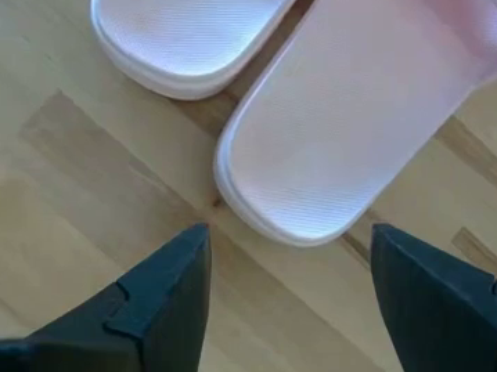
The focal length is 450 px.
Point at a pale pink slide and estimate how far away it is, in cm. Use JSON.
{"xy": [417, 26], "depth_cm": 22.0}
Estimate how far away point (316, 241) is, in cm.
20.1
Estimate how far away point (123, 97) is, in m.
0.222
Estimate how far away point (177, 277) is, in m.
0.074
